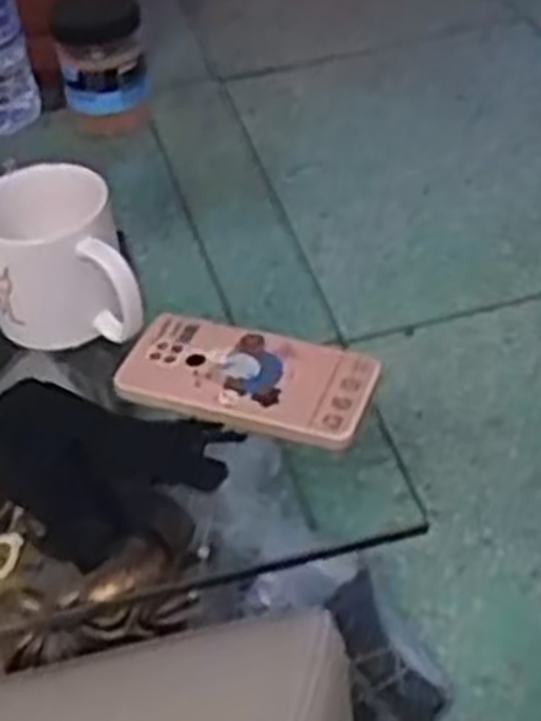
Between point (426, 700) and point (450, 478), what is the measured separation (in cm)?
30.1

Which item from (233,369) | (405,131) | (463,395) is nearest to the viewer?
(233,369)

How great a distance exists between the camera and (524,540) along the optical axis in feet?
3.76

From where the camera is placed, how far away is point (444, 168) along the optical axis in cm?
163.7

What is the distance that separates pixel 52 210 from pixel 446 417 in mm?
644

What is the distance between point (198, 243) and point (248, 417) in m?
0.85

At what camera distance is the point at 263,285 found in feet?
4.85

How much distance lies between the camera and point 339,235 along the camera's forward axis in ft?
5.02

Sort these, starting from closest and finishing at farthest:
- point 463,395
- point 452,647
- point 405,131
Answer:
1. point 452,647
2. point 463,395
3. point 405,131

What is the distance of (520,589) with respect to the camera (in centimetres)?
110.7

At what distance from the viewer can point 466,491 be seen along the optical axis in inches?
47.04

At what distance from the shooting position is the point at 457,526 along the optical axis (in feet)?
3.80

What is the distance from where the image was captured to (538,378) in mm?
1322

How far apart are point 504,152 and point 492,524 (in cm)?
70.4

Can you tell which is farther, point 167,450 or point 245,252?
point 245,252

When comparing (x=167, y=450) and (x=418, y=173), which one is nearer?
(x=167, y=450)

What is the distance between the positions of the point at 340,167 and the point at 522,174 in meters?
0.26

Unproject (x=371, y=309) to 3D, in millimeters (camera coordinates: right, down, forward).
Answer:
(125, -65, 1426)

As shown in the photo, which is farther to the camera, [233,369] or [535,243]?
[535,243]

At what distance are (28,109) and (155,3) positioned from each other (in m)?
0.62

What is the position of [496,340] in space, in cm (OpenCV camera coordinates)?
(27.1, -2.5, 138.1)

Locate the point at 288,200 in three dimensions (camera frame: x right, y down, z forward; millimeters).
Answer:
(26, -226, 1592)

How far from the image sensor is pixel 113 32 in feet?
2.94
